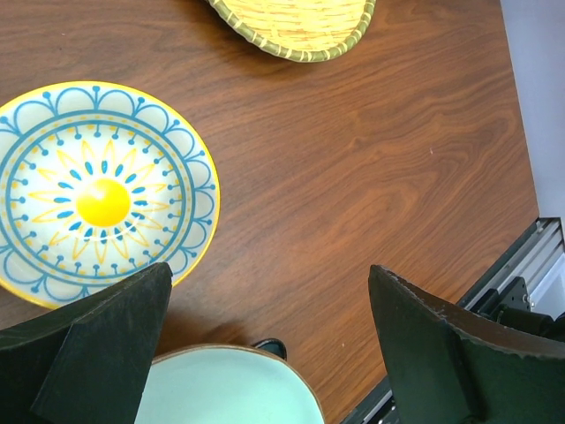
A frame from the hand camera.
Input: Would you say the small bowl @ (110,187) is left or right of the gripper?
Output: Left
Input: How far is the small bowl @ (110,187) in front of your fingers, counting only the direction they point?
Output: About 8.0 centimeters
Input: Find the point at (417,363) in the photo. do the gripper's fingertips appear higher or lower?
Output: Higher
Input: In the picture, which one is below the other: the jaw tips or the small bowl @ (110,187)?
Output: The jaw tips
